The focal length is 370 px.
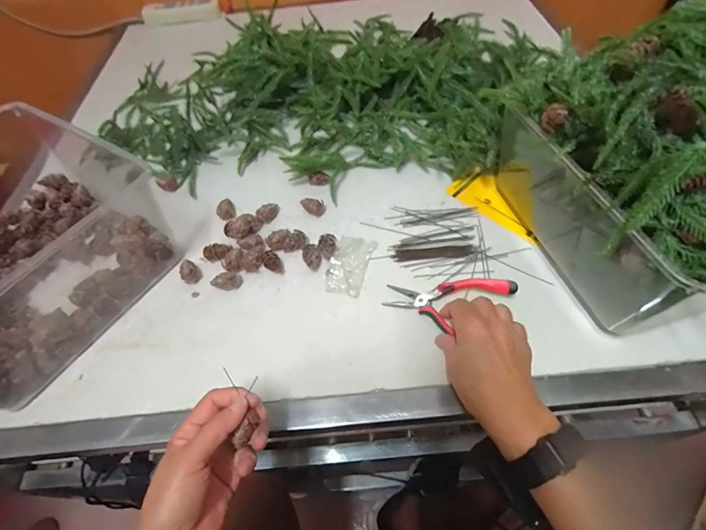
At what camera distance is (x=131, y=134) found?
655 millimetres

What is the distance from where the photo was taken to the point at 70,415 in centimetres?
40.3

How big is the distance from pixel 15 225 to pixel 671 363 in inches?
33.23

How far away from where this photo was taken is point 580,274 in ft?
1.440

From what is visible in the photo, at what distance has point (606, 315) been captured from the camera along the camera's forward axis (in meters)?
0.410

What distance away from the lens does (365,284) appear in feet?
1.546

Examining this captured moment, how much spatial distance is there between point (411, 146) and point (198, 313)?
388 millimetres

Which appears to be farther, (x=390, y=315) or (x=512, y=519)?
(x=512, y=519)

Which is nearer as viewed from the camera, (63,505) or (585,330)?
(585,330)

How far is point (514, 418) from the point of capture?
11.67 inches

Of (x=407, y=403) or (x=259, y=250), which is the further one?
(x=259, y=250)

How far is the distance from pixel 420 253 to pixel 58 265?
49.1cm

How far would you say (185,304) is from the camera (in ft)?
1.557

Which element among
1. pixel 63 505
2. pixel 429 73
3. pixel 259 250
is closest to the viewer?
pixel 259 250

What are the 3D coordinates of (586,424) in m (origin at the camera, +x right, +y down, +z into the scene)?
(0.349, 0.238, 0.558)

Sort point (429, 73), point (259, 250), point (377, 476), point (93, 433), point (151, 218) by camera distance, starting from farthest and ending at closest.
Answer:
point (377, 476), point (429, 73), point (151, 218), point (259, 250), point (93, 433)

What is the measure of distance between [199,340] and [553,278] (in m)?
0.433

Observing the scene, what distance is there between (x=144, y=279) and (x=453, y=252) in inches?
15.63

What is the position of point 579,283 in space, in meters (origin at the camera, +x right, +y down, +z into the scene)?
(0.265, 0.022, 0.440)

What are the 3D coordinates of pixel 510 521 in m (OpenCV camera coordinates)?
(0.208, 0.340, 0.493)

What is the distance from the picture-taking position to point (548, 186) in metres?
0.527

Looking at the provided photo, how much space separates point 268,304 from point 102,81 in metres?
0.800

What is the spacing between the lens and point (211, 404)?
316mm
